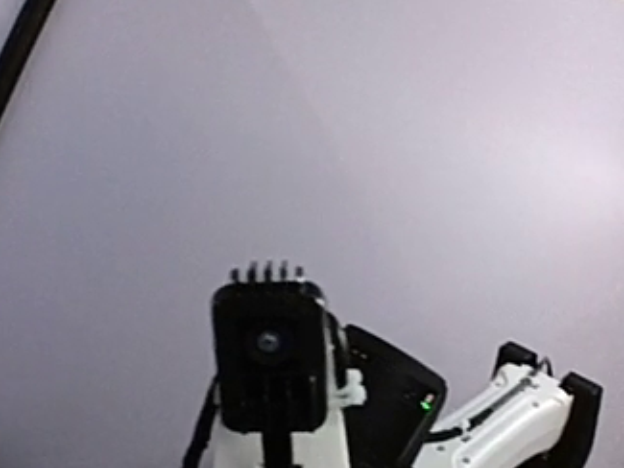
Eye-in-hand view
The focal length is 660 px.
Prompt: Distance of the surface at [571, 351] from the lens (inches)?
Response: 30.1 inches, roughly.

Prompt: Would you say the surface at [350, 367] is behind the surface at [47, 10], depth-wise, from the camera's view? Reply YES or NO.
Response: NO.

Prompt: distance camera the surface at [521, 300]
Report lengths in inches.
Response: It's about 30.5 inches away.

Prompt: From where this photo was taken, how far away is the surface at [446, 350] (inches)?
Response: Around 30.6 inches.

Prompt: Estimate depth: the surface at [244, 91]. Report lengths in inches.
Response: It's 32.3 inches away.

